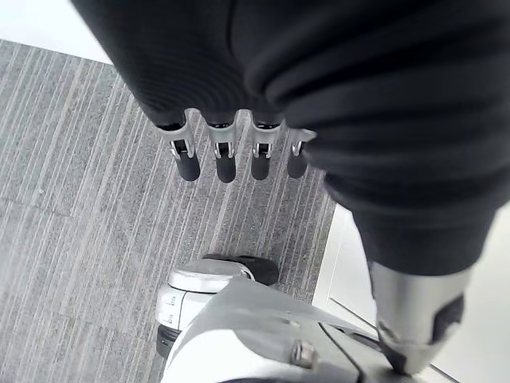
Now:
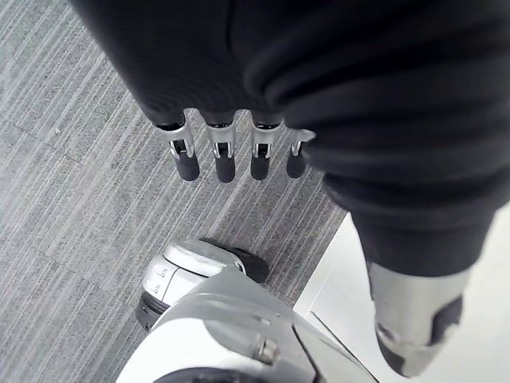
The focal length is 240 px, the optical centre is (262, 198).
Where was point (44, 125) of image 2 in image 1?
[26, 189]
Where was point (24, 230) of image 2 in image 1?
[33, 296]
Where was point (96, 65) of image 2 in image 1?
[62, 119]
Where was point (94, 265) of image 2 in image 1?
[108, 311]
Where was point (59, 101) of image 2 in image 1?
[35, 163]
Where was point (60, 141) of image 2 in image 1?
[45, 200]
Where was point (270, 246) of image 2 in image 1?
[273, 245]
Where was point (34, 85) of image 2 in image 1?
[8, 154]
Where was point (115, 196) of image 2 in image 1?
[111, 238]
